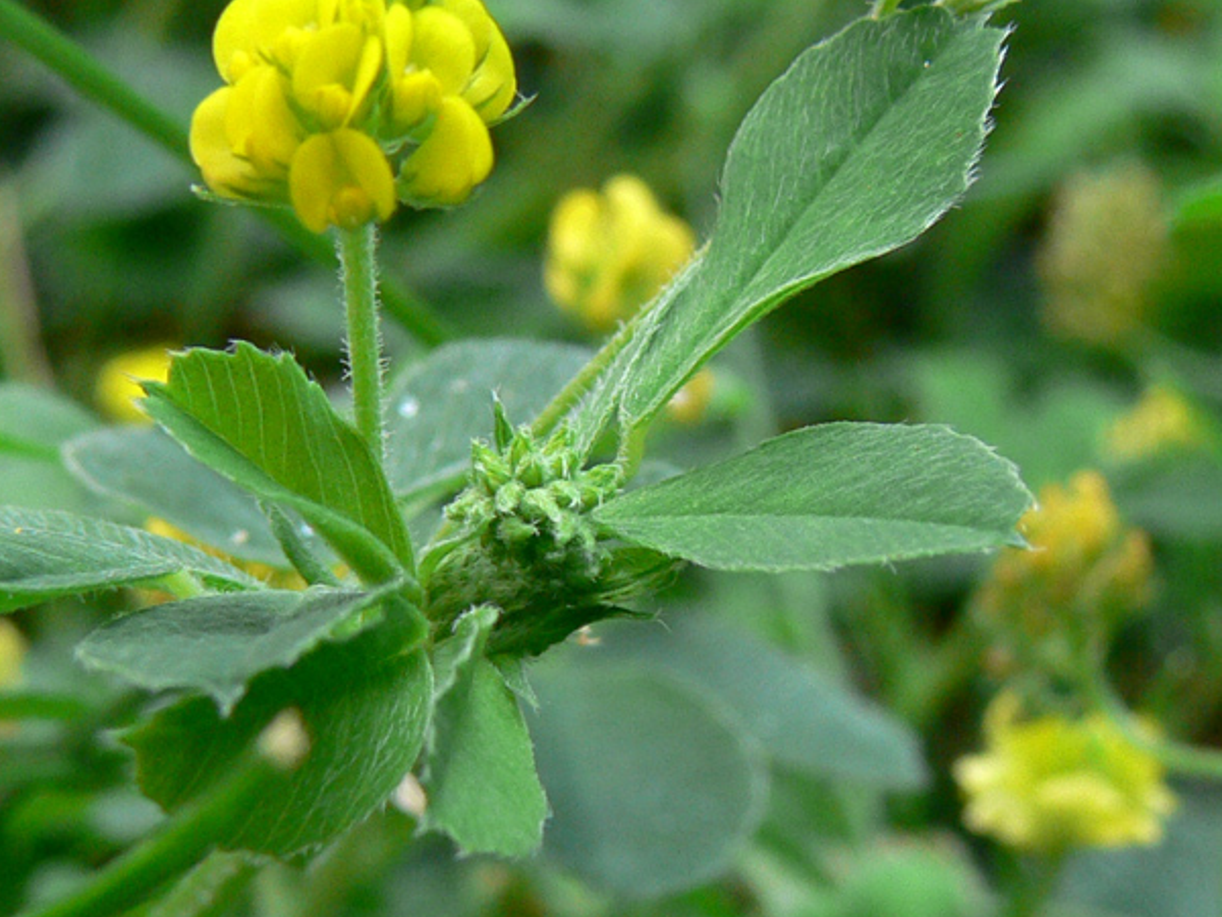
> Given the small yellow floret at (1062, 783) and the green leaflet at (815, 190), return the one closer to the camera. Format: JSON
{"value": "green leaflet"}
